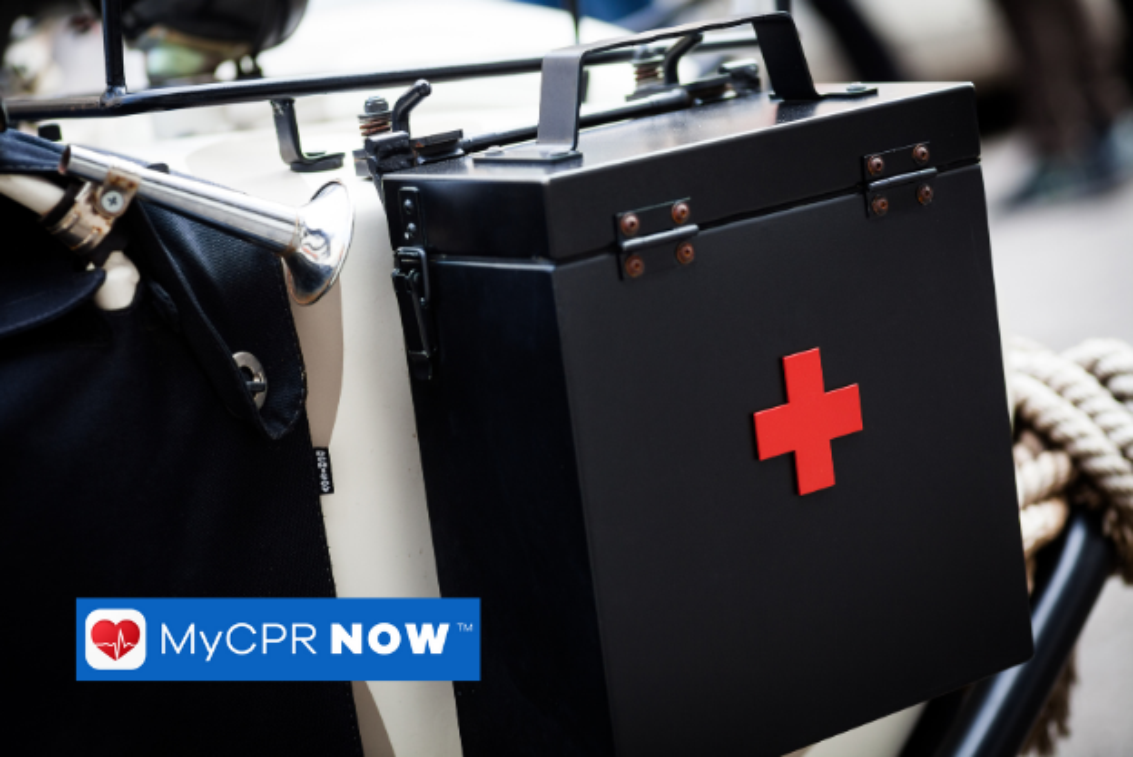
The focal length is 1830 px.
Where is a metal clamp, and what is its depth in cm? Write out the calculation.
Location: (414, 309)
Edges: (407, 247), (423, 380)
Size in pixels = √((423 - 407)² + (380 - 247)²) = 134 px
Actual size ≈ 8.5 cm
Depth = focal length × actual size / size in pixels = 1830 × 8.5 / 134 = 116.1 cm
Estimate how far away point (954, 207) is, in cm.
121.0
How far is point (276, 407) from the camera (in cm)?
117.4
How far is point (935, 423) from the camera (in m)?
1.22
